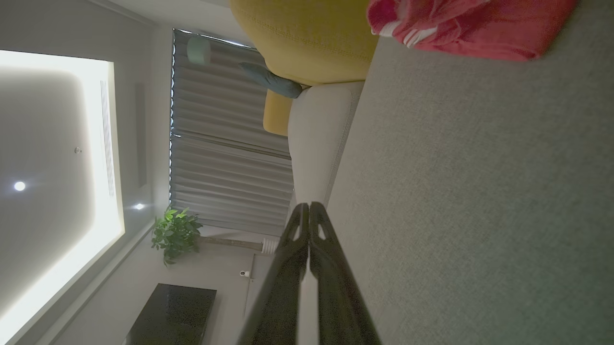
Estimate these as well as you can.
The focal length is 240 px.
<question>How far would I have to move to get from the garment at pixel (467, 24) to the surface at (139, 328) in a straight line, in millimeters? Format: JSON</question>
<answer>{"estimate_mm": 3233}</answer>
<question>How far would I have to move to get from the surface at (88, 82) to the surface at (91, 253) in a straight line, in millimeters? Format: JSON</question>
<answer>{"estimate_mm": 1895}</answer>
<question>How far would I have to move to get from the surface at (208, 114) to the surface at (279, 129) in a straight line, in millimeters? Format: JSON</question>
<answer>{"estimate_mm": 1431}</answer>
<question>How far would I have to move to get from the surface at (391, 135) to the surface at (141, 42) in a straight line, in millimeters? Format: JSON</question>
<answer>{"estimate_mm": 3945}</answer>
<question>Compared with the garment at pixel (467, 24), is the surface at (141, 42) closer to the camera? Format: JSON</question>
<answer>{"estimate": false}</answer>
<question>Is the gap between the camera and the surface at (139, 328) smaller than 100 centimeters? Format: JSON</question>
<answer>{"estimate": false}</answer>
